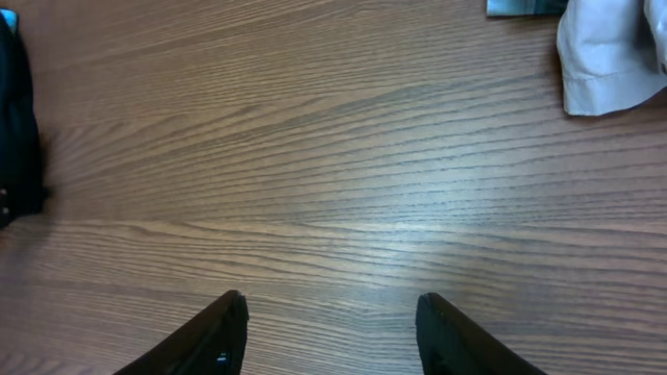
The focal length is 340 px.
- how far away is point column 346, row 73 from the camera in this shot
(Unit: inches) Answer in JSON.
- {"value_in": 12.6}
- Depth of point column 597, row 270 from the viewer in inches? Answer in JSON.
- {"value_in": 9.4}
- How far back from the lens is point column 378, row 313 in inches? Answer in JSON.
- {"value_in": 11.2}
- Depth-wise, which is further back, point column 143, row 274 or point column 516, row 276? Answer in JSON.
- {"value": "point column 143, row 274"}
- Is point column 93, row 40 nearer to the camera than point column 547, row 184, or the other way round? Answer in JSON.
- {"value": "point column 547, row 184"}
